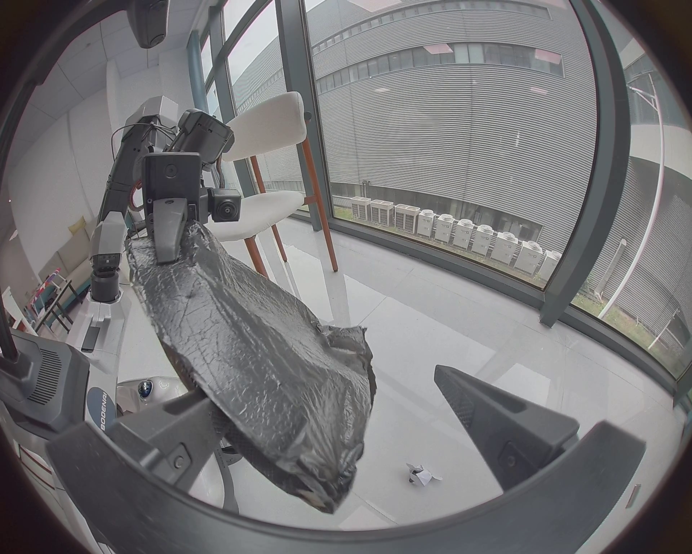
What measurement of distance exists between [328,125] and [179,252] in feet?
4.18

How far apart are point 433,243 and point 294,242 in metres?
0.88

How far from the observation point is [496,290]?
27.61 inches

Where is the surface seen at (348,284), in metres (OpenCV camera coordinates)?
(0.021, 0.036, 0.856)

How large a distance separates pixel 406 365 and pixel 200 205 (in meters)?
0.61

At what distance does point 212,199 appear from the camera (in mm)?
150

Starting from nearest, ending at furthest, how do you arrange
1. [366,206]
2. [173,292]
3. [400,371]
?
[173,292], [400,371], [366,206]

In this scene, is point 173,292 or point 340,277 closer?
point 173,292

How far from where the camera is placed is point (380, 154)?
875 mm

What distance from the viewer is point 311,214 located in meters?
1.30

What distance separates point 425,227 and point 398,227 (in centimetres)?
16.9

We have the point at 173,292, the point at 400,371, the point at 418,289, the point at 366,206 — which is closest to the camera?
the point at 173,292

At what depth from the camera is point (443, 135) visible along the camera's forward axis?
626 mm

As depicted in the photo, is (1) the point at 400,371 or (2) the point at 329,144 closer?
(1) the point at 400,371

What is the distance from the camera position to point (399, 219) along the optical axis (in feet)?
3.30

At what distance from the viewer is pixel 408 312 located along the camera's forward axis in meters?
0.69

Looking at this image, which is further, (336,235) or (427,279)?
(336,235)

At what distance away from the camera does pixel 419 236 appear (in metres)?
0.97

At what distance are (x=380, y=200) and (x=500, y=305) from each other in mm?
818

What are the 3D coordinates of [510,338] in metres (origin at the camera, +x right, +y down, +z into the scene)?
(0.604, 0.222, 0.516)

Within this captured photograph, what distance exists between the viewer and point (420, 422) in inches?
15.47

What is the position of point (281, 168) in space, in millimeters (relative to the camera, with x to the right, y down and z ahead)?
(-526, -905, 1388)

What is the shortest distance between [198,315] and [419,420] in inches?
21.90
